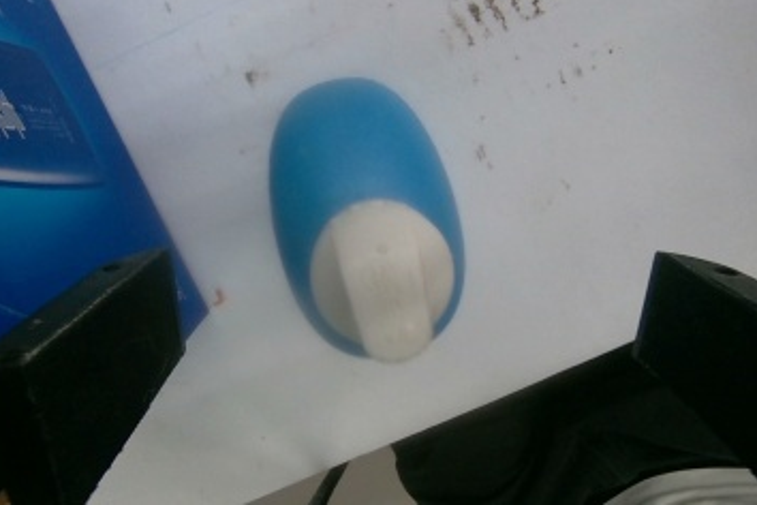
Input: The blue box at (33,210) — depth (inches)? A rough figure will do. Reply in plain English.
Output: The distance between the lens and the blue box at (33,210) is 7 inches.
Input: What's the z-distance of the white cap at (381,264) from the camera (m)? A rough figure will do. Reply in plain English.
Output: The white cap at (381,264) is at a depth of 0.10 meters.
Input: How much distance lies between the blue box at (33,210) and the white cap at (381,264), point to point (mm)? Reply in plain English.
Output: Taking depth into account, the blue box at (33,210) and the white cap at (381,264) are 149 millimeters apart.
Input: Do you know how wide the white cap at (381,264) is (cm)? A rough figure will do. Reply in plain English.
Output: The white cap at (381,264) has a width of 3 centimeters.
